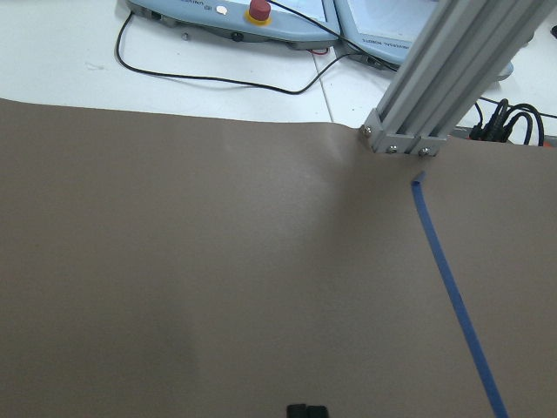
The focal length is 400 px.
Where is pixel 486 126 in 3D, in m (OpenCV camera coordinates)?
(0.269, -0.110, 0.524)

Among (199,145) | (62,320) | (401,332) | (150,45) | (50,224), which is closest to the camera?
(62,320)

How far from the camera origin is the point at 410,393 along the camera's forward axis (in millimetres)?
247

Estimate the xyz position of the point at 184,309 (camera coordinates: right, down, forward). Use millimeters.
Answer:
(-56, 58, 241)

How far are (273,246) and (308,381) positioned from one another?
0.090 metres

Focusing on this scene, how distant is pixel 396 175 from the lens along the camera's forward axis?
34.7cm

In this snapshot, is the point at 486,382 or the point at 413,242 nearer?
the point at 486,382

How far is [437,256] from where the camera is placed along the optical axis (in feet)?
1.022

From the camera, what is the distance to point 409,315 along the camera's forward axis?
10.91 inches

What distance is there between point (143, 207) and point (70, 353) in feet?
0.324

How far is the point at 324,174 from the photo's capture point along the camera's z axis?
328mm

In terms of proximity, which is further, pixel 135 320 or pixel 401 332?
pixel 401 332

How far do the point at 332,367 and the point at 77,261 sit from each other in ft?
0.539

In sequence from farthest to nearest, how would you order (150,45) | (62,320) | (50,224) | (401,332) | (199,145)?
(150,45) → (199,145) → (401,332) → (50,224) → (62,320)

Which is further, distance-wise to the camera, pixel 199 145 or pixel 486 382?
pixel 199 145

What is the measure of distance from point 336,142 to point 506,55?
0.137m

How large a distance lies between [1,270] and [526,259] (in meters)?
0.377

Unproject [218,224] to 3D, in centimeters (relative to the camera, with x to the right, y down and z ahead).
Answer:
(-4.2, 0.9, 27.9)

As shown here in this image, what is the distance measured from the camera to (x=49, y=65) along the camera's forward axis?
0.454 metres

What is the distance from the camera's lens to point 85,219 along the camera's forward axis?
0.256 meters

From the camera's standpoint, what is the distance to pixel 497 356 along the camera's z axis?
27.7 centimetres

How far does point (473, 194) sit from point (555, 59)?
61.9 cm

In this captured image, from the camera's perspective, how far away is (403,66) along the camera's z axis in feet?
1.010
